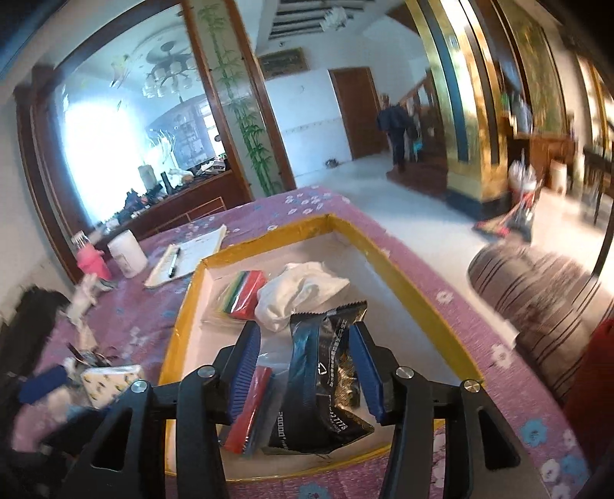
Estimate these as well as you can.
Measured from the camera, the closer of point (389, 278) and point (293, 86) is point (389, 278).
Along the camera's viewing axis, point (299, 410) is 125 mm out.
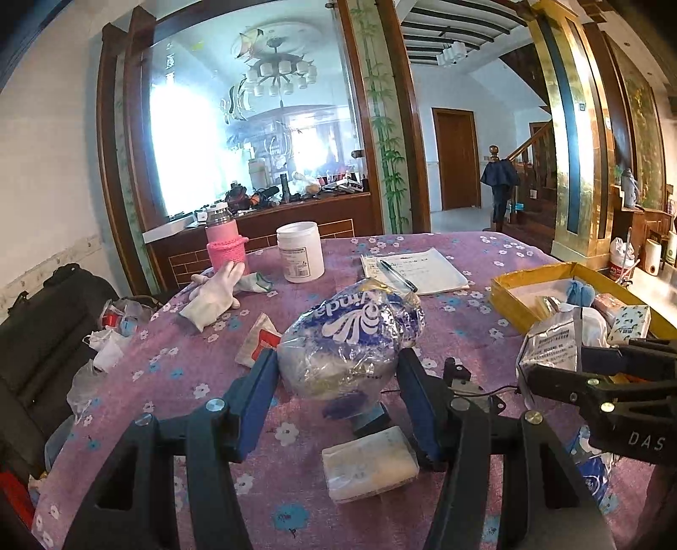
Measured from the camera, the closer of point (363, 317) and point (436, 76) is point (363, 317).
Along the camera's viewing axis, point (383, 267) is 519 mm out.
